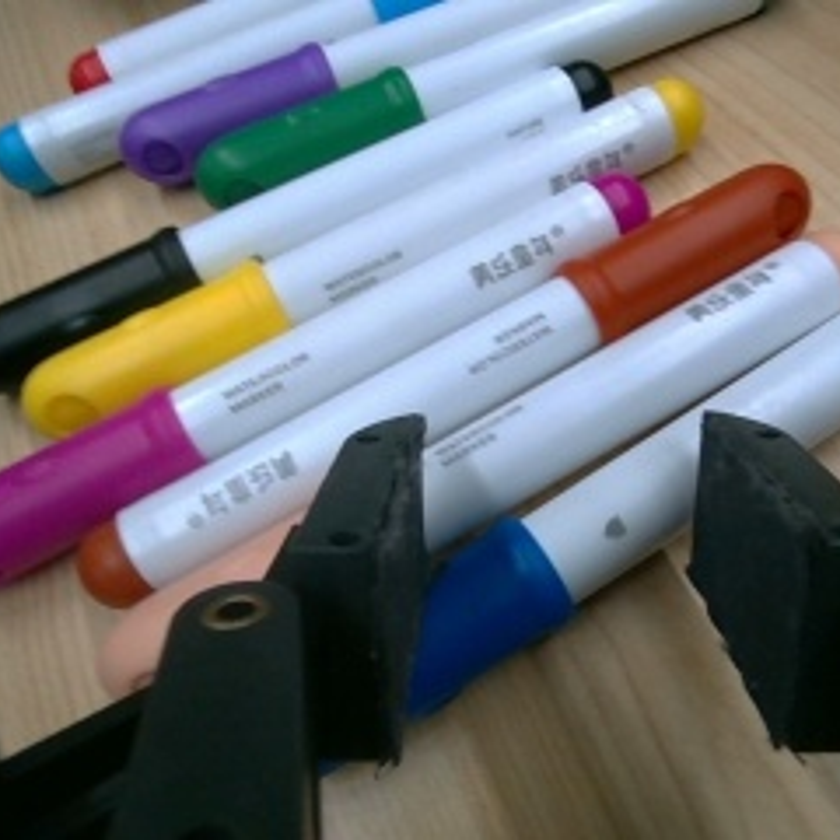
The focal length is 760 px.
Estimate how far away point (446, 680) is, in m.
0.107
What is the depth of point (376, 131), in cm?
15.2
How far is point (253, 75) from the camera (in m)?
0.159
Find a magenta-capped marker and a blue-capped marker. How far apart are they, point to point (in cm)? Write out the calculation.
Magenta-capped marker: at (12, 519), depth ≈ 11.8 cm
Blue-capped marker: at (512, 586), depth ≈ 10.7 cm
Gap in the image plane ≈ 7.8 cm
Depth gap = 11.8 - 10.7 = 1.1 cm
Total distance = sqrt(gap in the image plane^2 + depth gap^2) = sqrt(7.8^2 + 1.1^2) = 7.9 cm
